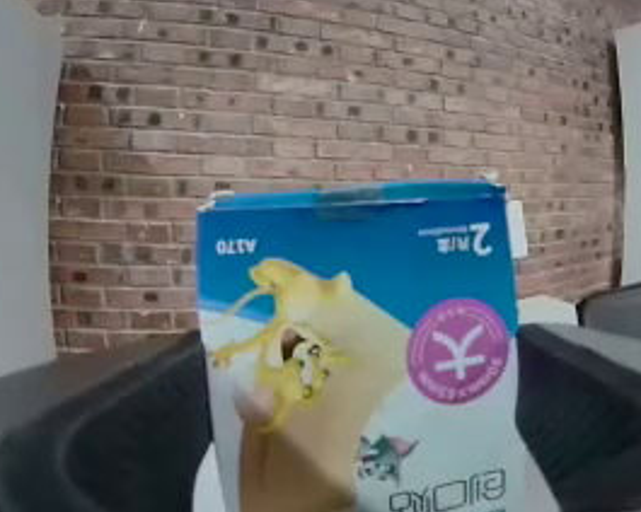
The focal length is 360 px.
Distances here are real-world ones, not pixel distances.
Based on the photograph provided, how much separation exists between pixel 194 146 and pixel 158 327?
488mm

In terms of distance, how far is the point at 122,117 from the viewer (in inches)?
32.80

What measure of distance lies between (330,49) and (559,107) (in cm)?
98.2

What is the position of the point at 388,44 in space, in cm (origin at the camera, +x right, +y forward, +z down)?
(19.9, 96.3, -63.6)

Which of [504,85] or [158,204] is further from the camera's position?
[504,85]

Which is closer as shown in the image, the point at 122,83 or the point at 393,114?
the point at 122,83

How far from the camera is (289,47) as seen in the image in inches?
35.27

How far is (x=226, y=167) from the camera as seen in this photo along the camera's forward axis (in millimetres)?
930

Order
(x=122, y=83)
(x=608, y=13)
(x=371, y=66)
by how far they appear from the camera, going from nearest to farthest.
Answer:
(x=122, y=83)
(x=371, y=66)
(x=608, y=13)

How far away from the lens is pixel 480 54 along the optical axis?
1.05m

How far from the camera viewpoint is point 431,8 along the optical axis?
97.0 cm

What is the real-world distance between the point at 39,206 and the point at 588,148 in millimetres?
1899

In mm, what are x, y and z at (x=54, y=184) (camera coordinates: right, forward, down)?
(-679, 826, -147)

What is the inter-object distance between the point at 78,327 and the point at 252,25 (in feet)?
3.07

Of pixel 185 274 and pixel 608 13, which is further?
pixel 608 13

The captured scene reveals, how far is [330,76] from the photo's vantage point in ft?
3.10

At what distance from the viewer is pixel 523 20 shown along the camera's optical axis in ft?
3.51

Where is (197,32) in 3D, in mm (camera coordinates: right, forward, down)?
(-344, 827, -571)

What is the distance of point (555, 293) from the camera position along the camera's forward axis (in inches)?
53.00

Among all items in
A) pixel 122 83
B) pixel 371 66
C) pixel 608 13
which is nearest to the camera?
pixel 122 83

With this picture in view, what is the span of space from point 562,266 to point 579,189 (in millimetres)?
336

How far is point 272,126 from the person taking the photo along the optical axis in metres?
0.94

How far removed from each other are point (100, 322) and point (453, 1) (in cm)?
146.6
